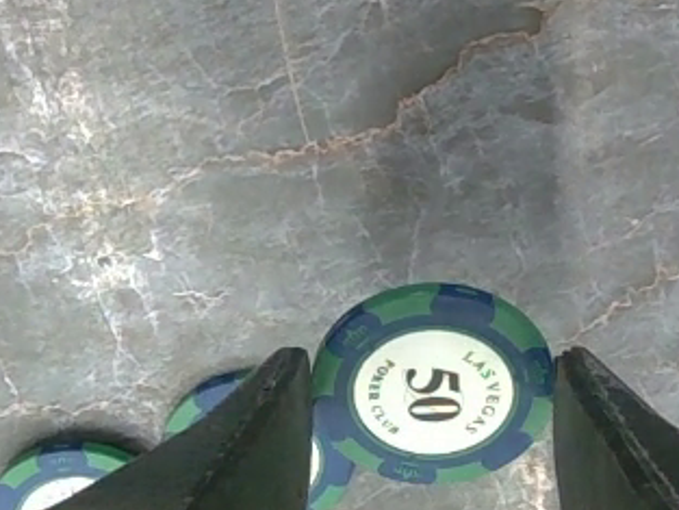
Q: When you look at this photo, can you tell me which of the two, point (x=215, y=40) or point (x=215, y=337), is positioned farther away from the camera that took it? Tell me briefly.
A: Looks like point (x=215, y=337).
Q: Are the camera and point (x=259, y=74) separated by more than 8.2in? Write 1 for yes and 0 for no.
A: 0
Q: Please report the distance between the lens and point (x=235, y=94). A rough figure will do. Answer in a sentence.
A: The depth is 7in.
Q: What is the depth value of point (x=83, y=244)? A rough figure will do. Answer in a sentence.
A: Its depth is about 7in.
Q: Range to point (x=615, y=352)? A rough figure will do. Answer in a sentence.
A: I'd say 7in.
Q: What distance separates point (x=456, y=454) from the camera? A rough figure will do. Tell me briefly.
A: Approximately 6in.
